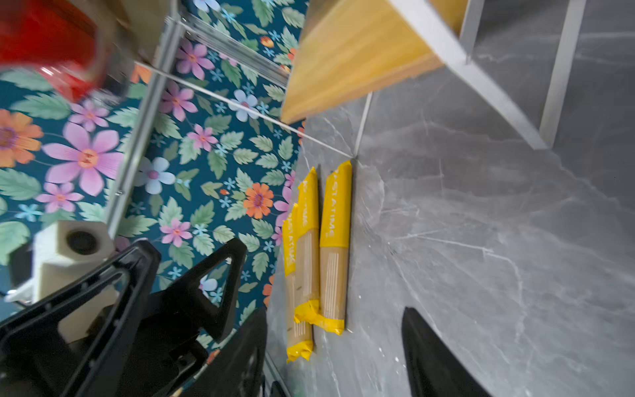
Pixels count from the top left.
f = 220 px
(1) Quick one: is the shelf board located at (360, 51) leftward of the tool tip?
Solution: no
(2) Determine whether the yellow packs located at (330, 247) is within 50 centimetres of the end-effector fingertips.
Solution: yes
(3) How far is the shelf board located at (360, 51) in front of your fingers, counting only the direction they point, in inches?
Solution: roughly 6.1 inches
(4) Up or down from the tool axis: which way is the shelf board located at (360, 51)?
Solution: up
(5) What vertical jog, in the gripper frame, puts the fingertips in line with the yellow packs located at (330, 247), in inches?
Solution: down: 6.8 inches
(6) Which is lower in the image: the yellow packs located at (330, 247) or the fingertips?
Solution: the fingertips
